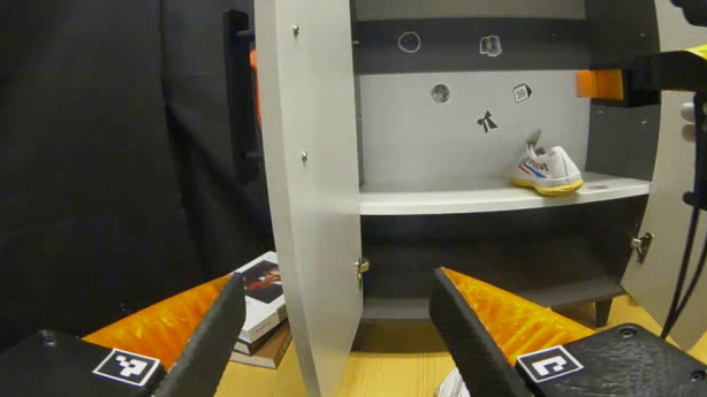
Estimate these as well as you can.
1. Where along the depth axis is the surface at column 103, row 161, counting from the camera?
0.741 m
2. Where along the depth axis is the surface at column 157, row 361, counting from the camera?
0.082 m
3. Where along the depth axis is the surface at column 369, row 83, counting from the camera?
0.640 m
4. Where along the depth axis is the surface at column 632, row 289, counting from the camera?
0.465 m
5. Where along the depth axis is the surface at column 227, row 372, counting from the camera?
0.556 m
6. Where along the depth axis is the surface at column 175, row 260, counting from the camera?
0.976 m
